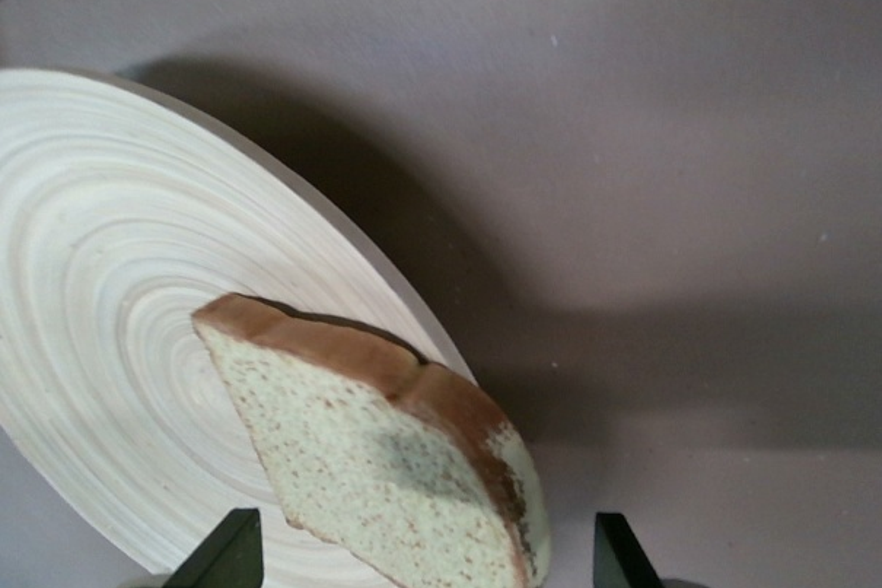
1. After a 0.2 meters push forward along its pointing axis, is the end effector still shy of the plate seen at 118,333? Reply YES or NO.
NO.
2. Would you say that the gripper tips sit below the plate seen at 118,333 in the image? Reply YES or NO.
YES.
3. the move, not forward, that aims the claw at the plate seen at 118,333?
0.154 meters to the left / 0.041 meters up.
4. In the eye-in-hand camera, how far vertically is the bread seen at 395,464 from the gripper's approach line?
0.015 meters up.
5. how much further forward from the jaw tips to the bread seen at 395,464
0.009 meters.
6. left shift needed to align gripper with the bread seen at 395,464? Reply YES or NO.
YES.
